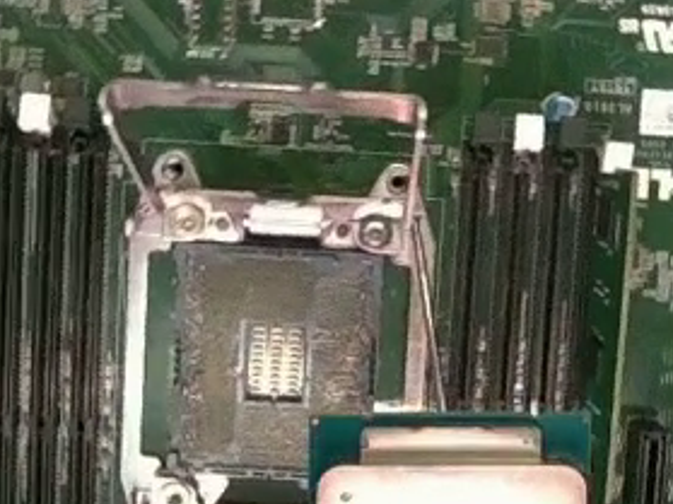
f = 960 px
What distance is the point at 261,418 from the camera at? 24.7 cm.
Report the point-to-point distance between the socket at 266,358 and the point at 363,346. 2.4 cm.
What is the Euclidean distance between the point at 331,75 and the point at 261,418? 8.8 cm.
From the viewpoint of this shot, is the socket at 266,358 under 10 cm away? No.
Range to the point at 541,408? 24.3 cm.
